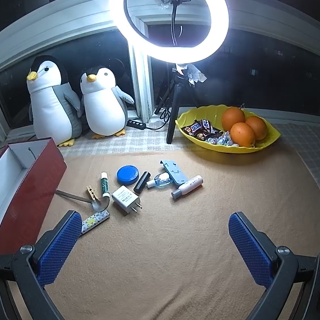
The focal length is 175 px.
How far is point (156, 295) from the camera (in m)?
0.212
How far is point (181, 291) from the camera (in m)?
0.214
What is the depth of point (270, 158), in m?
0.403
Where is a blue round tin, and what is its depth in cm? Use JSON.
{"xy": [127, 174], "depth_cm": 38.6}
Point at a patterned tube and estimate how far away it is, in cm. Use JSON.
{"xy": [95, 221], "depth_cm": 30.5}
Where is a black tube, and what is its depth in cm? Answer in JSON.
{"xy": [141, 182], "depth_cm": 36.7}
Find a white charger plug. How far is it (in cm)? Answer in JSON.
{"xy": [125, 199], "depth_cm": 32.7}
